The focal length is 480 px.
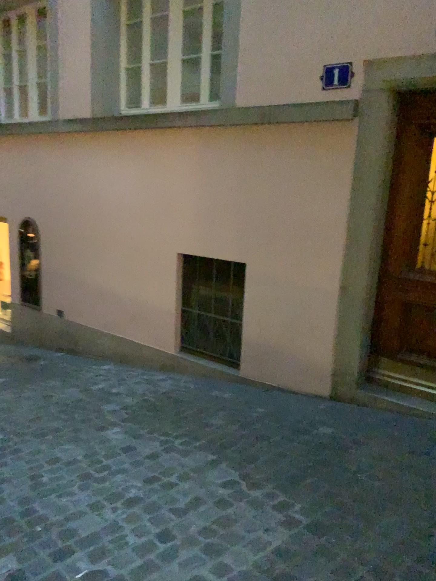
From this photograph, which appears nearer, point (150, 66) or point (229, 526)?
point (229, 526)

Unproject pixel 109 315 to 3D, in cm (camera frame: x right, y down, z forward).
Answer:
(-111, 32, 495)

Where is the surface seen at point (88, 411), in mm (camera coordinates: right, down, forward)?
(-948, 935, 3570)

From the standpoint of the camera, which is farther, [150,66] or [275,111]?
[150,66]

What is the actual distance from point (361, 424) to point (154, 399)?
5.15ft

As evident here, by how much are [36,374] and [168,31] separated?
3.39m

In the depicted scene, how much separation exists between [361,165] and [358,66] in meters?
0.63

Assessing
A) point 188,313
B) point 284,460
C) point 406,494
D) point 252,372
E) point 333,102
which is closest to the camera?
point 406,494

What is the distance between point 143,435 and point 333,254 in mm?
1781

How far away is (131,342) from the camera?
4781 millimetres

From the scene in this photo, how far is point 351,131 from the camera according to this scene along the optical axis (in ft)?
10.5

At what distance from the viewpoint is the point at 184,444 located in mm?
2936

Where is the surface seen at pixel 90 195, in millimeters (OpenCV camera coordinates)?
(-1279, -901, 4902)

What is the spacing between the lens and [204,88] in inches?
163

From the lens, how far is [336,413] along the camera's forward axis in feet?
10.7

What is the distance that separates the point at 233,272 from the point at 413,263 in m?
1.38

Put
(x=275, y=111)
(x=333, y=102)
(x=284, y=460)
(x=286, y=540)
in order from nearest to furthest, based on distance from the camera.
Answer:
(x=286, y=540) < (x=284, y=460) < (x=333, y=102) < (x=275, y=111)

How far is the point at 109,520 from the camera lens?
222 centimetres

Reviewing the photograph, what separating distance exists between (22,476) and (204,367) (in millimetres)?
1969

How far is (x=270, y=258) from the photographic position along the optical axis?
12.1ft

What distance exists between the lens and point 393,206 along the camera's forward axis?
334cm

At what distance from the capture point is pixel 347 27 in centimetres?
314

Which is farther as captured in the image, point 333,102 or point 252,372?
point 252,372
